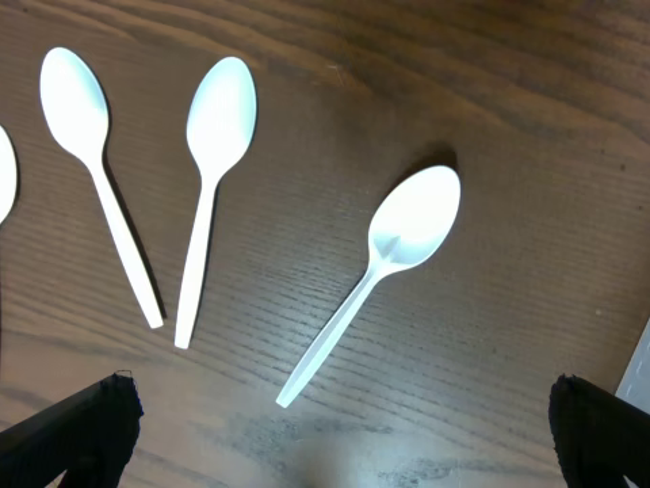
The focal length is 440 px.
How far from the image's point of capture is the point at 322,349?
257 millimetres

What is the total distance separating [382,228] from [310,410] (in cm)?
11.9

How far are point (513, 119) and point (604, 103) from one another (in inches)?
1.77

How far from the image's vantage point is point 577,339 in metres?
0.236

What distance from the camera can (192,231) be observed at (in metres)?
0.256

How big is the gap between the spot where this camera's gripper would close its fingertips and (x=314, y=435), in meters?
0.191

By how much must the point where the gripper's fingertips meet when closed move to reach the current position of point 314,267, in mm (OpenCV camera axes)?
(-8, -20, 155)

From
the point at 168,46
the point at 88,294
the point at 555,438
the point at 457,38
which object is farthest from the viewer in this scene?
the point at 88,294

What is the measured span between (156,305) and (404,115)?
7.09 inches

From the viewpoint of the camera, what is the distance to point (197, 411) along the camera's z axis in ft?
0.905

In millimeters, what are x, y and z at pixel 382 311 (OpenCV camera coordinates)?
(33, 38, 249)

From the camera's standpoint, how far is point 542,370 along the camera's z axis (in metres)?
0.242

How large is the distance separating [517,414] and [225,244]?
19.4 centimetres

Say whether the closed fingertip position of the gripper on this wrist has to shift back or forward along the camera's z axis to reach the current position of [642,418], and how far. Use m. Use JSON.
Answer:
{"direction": "back", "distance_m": 0.027}

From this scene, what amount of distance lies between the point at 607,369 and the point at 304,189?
0.196 m

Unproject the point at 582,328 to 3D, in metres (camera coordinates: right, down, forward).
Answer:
(0.141, 0.046, 0.235)

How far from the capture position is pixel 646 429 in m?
0.065

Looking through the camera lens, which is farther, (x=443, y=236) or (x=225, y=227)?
(x=225, y=227)

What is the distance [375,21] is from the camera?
22.6 cm

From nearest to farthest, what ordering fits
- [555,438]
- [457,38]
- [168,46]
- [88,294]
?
1. [555,438]
2. [457,38]
3. [168,46]
4. [88,294]

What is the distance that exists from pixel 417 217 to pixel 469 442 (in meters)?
0.138

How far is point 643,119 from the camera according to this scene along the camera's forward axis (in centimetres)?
21.5

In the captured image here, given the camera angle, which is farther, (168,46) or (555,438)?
(168,46)

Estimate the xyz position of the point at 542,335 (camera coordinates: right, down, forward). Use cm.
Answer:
(12.0, 5.1, 23.9)

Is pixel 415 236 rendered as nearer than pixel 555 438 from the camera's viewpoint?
No

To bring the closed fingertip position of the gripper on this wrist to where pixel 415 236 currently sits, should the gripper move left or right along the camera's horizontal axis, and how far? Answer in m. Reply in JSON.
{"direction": "right", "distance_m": 0.045}

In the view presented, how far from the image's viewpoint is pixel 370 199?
9.46 inches
